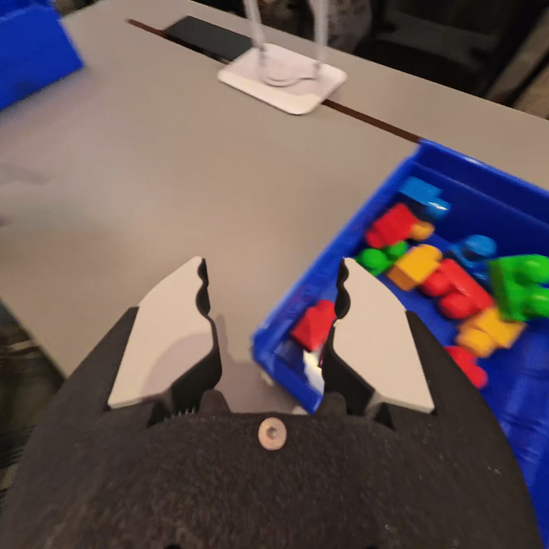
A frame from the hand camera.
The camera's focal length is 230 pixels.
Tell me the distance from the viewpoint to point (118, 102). About 46.8 centimeters
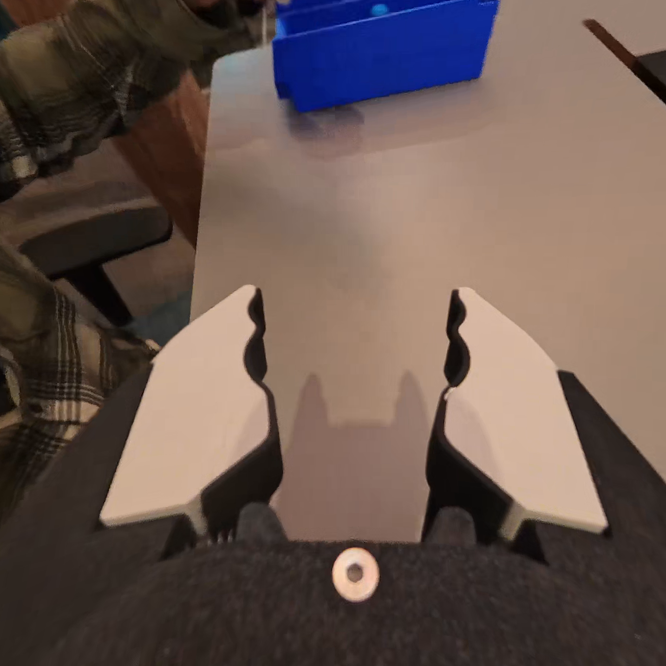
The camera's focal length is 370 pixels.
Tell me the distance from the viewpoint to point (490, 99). About 47.2 centimeters
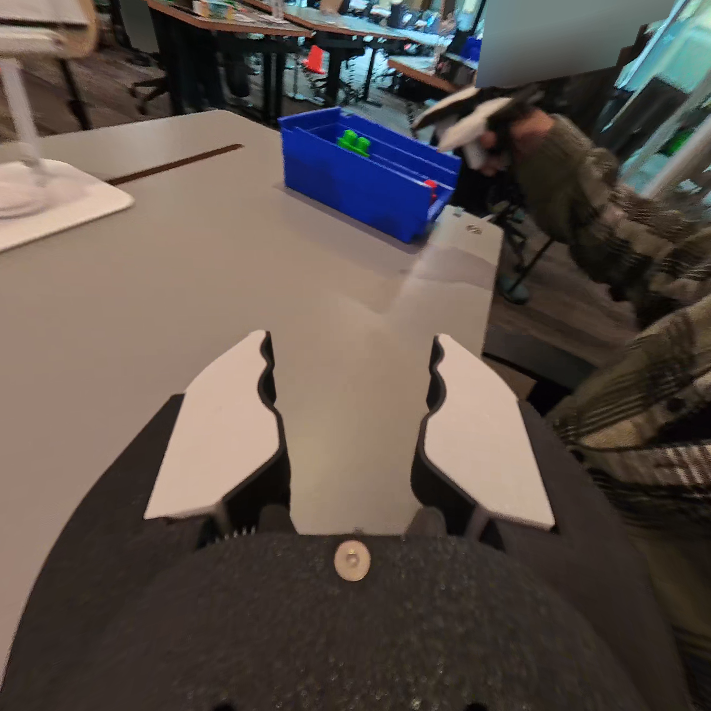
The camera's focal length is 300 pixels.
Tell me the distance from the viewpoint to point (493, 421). About 8.2 centimeters
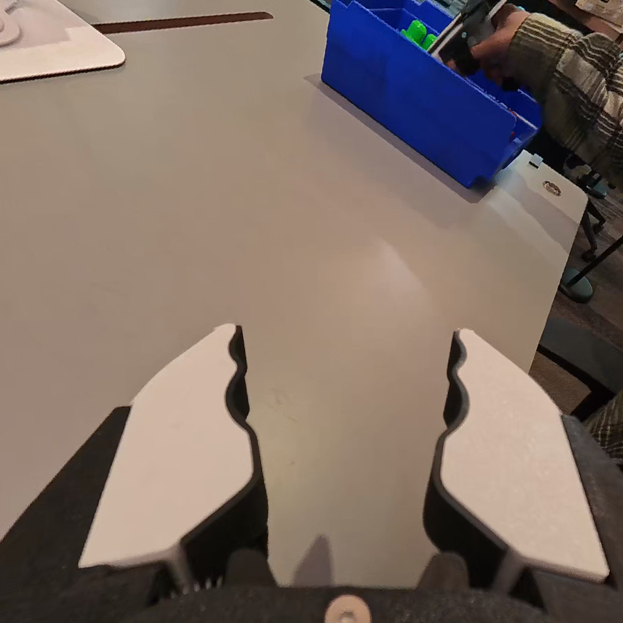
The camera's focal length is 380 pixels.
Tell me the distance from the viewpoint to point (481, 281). About 40.9 centimeters
